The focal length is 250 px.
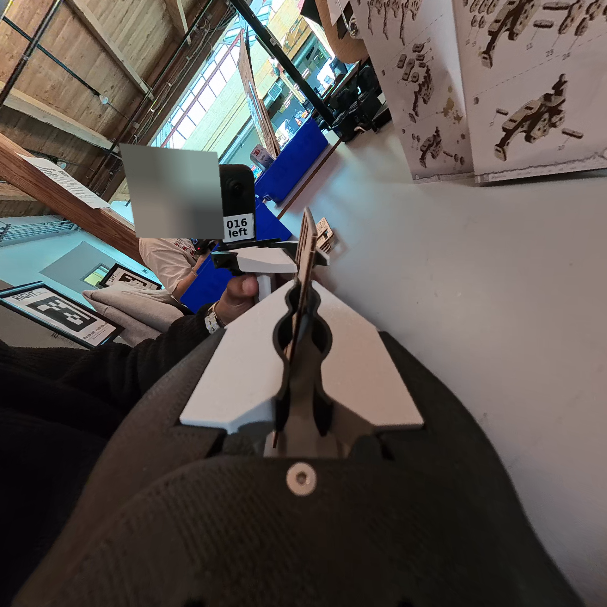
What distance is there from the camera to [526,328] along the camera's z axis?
0.391ft

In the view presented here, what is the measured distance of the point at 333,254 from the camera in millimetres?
336

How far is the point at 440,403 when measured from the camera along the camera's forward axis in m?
0.069

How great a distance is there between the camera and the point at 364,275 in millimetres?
249

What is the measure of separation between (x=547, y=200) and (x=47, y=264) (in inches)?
212.84

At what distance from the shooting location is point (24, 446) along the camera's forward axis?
0.261 meters

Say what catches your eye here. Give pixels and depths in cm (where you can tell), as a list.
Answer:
- blue bin (289, 164): 89.5 cm
- sheet (307, 236)

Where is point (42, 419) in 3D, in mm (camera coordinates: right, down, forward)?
(-307, 137, 299)

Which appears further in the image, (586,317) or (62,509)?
(62,509)

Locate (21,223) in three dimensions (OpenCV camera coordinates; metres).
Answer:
(-4.429, -1.261, 4.006)

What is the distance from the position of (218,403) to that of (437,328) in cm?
13.6

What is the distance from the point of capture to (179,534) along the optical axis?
43mm

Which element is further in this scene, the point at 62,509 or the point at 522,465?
the point at 62,509

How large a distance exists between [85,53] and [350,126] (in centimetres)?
505.1

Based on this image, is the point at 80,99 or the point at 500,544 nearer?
the point at 500,544

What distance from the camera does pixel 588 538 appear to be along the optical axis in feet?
0.248

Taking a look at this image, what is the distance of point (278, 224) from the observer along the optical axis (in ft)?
1.778

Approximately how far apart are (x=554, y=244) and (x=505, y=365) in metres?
0.071
